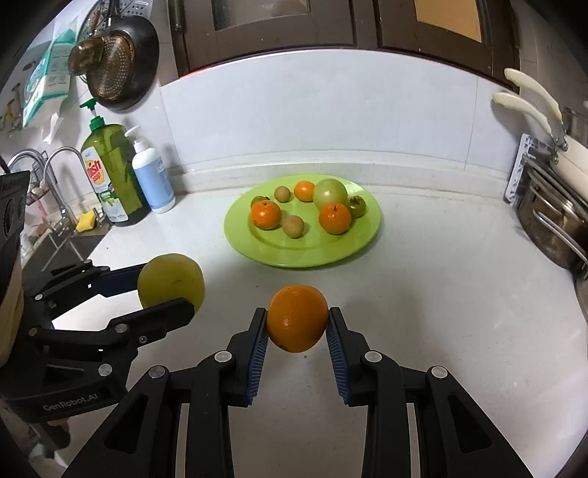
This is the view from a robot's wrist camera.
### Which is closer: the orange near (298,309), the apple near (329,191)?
orange

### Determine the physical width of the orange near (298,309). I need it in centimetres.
2.9

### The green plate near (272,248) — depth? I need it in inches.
10.7

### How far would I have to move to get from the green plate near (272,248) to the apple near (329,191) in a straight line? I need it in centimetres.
10.7

